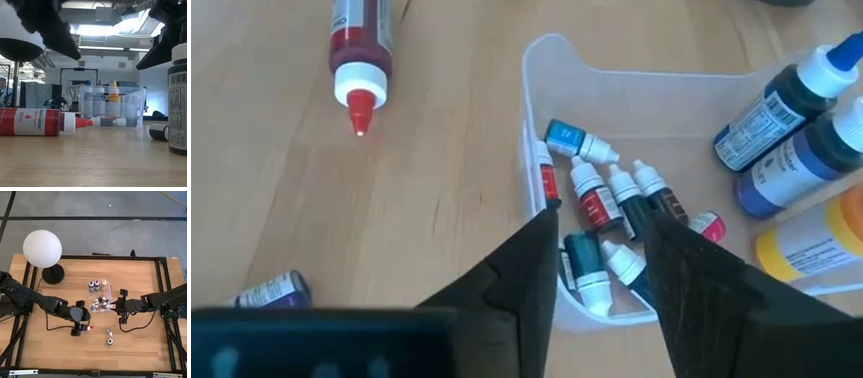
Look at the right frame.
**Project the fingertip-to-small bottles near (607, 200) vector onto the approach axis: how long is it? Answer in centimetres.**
about 11.6cm

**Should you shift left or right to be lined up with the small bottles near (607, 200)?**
right

